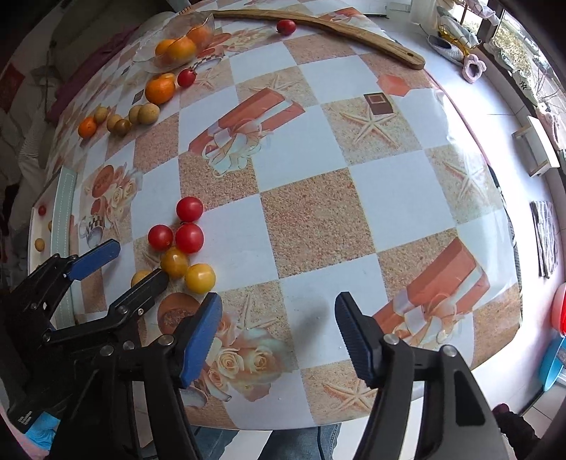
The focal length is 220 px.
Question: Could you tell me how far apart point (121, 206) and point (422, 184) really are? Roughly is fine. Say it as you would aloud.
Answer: Two hundred seventy-one millimetres.

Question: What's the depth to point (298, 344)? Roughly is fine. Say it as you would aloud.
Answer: One hundred thirty millimetres.

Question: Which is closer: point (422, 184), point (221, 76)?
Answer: Point (422, 184).

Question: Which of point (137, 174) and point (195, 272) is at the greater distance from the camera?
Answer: Point (137, 174).

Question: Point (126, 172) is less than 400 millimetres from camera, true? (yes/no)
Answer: Yes.

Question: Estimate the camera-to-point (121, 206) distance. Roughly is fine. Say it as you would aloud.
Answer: One hundred eighty-four millimetres.

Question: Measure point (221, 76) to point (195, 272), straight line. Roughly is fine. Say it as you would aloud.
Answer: Two hundred three millimetres.

